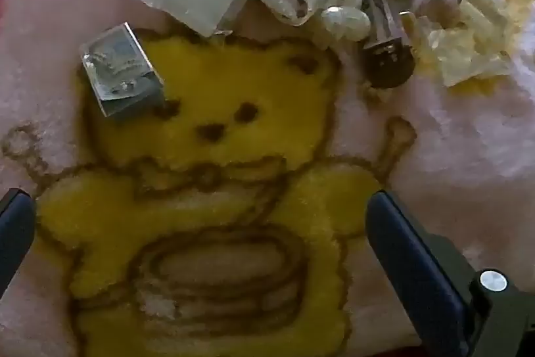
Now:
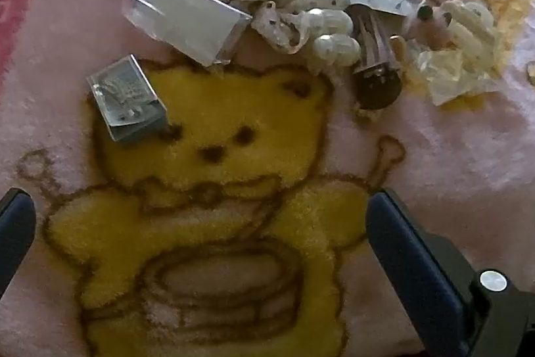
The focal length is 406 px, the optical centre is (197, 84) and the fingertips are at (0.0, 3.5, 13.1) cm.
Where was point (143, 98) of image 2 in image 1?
[137, 70]
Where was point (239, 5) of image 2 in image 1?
out of view
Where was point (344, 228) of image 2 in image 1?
[351, 217]
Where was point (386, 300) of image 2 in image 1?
[392, 292]
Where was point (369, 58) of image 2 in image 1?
[379, 34]
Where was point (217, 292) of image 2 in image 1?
[216, 282]
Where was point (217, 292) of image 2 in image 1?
[217, 282]
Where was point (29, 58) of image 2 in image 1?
[18, 27]
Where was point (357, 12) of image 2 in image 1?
out of view
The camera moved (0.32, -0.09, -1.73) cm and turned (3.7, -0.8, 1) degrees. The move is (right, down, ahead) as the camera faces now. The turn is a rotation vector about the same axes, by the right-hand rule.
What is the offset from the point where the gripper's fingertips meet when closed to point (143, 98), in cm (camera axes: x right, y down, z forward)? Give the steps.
In image 1: (137, 70)
Lens distortion: small
Without the rotation = (137, 70) rotated by (-3.7, 0.8, -1) degrees = (143, 97)
Disparity in y = 97 - 98 = -1 px, too small to triangulate
Depth by eye ≈ 21.4 cm
Right of the camera = (x - centre x) × depth / focal length = (143 - 197) × 21.4 / 406 = -2.8 cm
Down from the camera = (y - centre y) × depth / focal length = (98 - 84) × 21.4 / 406 = 0.7 cm
Offset = (right, down, depth) - fingertips = (-2.8, 0.7, 21.4) - (0.0, 3.5, 13.1) = (-2.8, -2.8, 8.3) cm
Would the fingertips close on that exact spot? no
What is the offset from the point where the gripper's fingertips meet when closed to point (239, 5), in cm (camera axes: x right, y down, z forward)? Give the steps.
In image 1: out of view, so can't triangulate
Depth by eye ≈ 27.1 cm
Right of the camera = (x - centre x) × depth / focal length = (239 - 197) × 27.1 / 406 = 2.8 cm
Down from the camera = (y - centre y) × depth / focal length = (5 - 84) × 27.1 / 406 = -5.3 cm
Offset = (right, down, depth) - fingertips = (2.8, -5.3, 27.1) - (0.0, 3.5, 13.1) = (2.8, -8.8, 14.0) cm
Would the fingertips close on that exact spot? no
